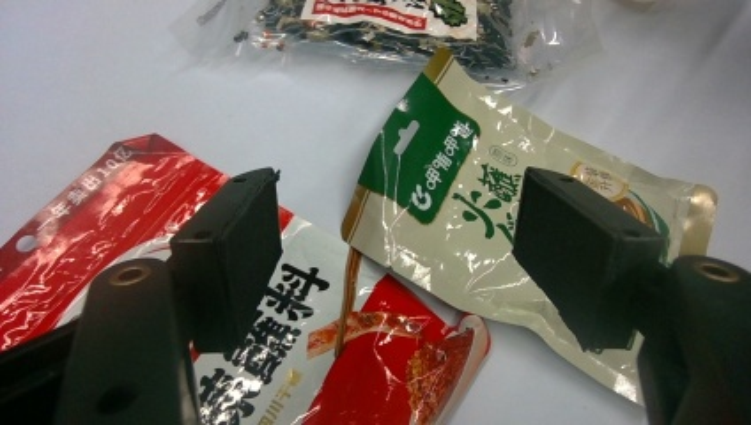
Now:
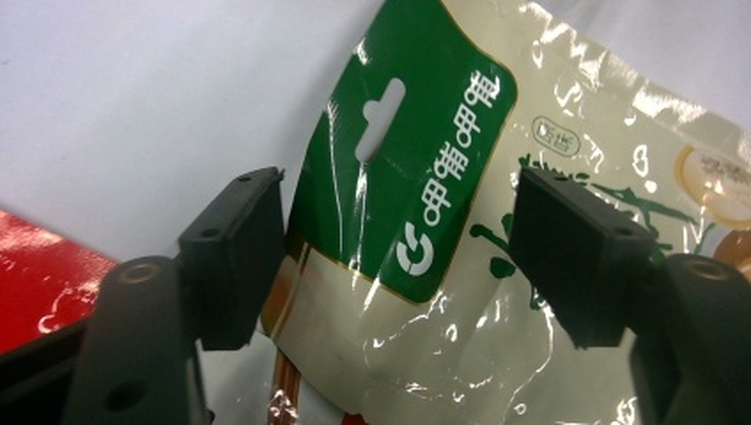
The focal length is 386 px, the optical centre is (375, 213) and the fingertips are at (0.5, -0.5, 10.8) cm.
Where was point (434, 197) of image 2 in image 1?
[432, 176]
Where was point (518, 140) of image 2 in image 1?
[481, 156]
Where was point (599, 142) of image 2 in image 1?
[529, 160]
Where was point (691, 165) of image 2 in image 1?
[579, 170]
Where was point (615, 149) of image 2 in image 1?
[538, 163]
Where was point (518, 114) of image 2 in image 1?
[481, 143]
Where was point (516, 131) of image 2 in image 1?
[480, 151]
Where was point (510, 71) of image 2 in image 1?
[477, 122]
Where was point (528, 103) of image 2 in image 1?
[487, 138]
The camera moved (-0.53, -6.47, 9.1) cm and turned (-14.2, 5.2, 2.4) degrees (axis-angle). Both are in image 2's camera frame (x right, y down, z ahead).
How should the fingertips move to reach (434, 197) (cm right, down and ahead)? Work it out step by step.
In image 1: (432, 176)
Lens distortion: small
Corrected for the turn = (432, 176) rotated by (14.2, -5.2, -2.4) degrees = (395, 74)
Shift in y = 74 - 197 = -123 px
Pixels from centre = 74 - 213 = -139 px
Depth = (focal length × move down - pixels from centre × move ahead) / shift = (386 × (-6.47) - (-139) × 9.1) / (-123) = (-2497.42 - (-1264.9)) / (-123) = -1232.52 / (-123) = 10.0 cm
Right of the camera = (x - centre x) × depth / focal length = (434 - 375) × 10.0 / 386 = 1.5 cm
Down from the camera = (y - centre y) × depth / focal length = (197 - 213) × 10.0 / 386 = -0.4 cm
From the fingertips = (right, down, depth) - fingertips = (1.5, -0.4, 10.0) - (0.5, -0.5, 10.8) = (1.0, 0.1, -0.8) cm
Between the fingers? yes
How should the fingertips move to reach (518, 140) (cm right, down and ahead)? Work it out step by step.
In image 1: (481, 156)
Lens distortion: small
Corrected for the turn = (481, 156) rotated by (14.2, -5.2, -2.4) degrees = (446, 51)
Shift in y = 51 - 140 = -89 px
Pixels from centre = 51 - 213 = -162 px
Depth = (focal length × move down - pixels from centre × move ahead) / shift = (386 × (-6.47) - (-162) × 9.1) / (-89) = (-2497.42 - (-1474.2)) / (-89) = -1023.22 / (-89) = 11.5 cm
Right of the camera = (x - centre x) × depth / focal length = (518 - 375) × 11.5 / 386 = 4.3 cm
Down from the camera = (y - centre y) × depth / focal length = (140 - 213) × 11.5 / 386 = -2.2 cm
From the fingertips = (right, down, depth) - fingertips = (4.3, -2.2, 11.5) - (0.5, -0.5, 10.8) = (3.8, -1.7, 0.7) cm
Between the fingers? maybe
